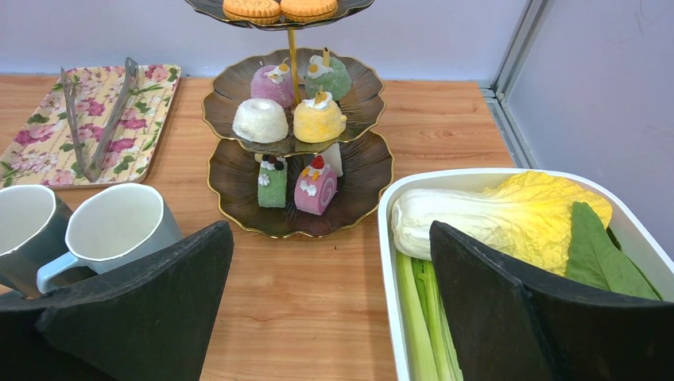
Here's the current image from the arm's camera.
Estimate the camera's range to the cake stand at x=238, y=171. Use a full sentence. The depth of the cake stand at x=238, y=171 is 47 cm.
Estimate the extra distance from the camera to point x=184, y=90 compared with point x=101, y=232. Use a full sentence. The offset in depth of point x=184, y=90 relative to point x=101, y=232 is 30 cm.
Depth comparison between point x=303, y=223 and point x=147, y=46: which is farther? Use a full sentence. As for point x=303, y=223 and point x=147, y=46, the farther away is point x=147, y=46.
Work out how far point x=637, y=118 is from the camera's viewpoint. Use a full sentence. The image puts point x=637, y=118 at a depth of 39 cm.
